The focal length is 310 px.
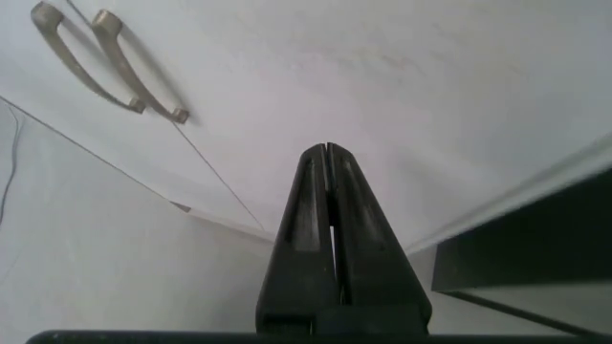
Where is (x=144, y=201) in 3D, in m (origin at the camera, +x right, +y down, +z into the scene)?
(-0.495, 0.094, 0.978)

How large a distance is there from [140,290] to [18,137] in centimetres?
76.6

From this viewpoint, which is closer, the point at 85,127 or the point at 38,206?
the point at 85,127

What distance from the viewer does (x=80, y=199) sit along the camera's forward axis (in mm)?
1010

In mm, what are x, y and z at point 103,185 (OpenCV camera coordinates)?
(-648, 48, 1015)

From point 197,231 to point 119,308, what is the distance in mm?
306

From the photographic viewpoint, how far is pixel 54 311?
91.0cm

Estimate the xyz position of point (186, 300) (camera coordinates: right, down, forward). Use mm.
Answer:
(-327, 367, 881)

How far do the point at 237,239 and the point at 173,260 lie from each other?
0.648ft

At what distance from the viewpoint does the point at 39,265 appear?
37.65 inches

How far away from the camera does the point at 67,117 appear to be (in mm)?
467

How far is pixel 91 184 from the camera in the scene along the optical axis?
3.356ft

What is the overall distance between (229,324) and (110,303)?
0.36 meters

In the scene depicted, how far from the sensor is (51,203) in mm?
1018

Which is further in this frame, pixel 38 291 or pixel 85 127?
pixel 38 291

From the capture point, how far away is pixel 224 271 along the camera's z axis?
88.5 cm

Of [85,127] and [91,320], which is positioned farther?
[91,320]

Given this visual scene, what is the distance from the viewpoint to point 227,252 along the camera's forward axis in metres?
0.90

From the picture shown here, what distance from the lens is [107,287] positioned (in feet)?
3.01

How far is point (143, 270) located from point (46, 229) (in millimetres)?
372

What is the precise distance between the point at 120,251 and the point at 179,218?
0.20 metres
